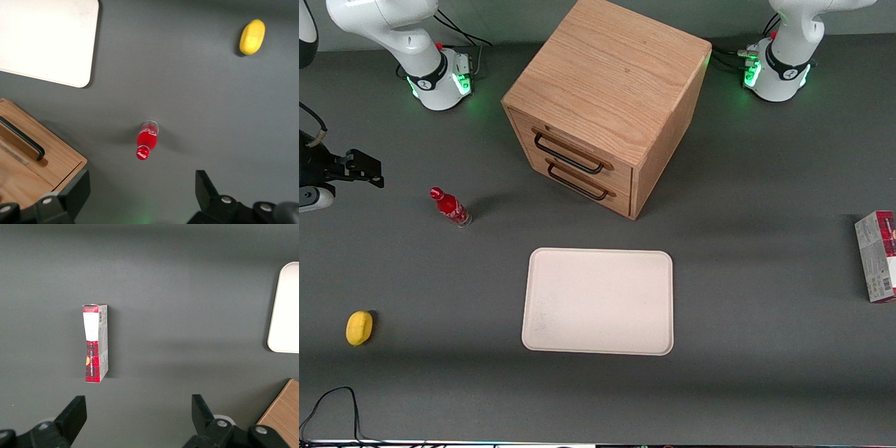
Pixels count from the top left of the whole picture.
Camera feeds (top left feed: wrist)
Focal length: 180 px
What's the grasp width for the yellow lemon @ [252, 36]? Tell me briefly.
Answer: Probably around 5.6cm.
Given the yellow lemon @ [252, 36] and the cabinet @ [61, 161], return the one closer to the camera. Tell me briefly.
Answer: The yellow lemon is the nearer one.
What's the depth of the red bottle @ [146, 139] in this frame? Tell me briefly.
Answer: I'd estimate 44.6cm.
